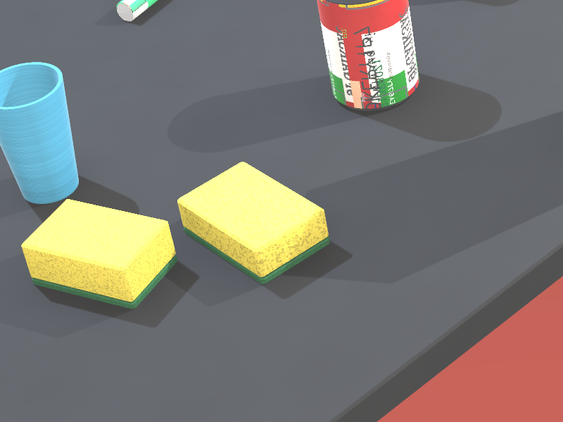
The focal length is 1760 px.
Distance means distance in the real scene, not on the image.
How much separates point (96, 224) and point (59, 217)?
0.03 meters

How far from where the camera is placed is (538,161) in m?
1.38

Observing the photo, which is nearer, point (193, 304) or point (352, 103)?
point (193, 304)

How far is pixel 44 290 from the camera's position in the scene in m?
1.35

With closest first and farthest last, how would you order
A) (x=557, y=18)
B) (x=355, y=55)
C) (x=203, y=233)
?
(x=203, y=233), (x=355, y=55), (x=557, y=18)

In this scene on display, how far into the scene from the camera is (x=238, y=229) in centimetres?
131.1

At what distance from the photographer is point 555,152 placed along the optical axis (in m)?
1.38

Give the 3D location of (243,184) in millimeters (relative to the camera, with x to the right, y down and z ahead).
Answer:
(-30, -20, 1358)

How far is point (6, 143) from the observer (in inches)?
55.32

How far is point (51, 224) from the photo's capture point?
1.34m

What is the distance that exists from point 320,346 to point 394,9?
322 millimetres

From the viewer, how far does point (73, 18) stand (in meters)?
1.69

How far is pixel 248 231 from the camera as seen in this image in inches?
51.47

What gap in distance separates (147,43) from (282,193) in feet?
1.13

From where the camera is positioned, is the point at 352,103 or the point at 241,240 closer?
the point at 241,240

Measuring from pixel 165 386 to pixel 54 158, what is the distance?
0.27 m

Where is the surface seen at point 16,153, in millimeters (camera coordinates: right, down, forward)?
(-212, -46, 1408)
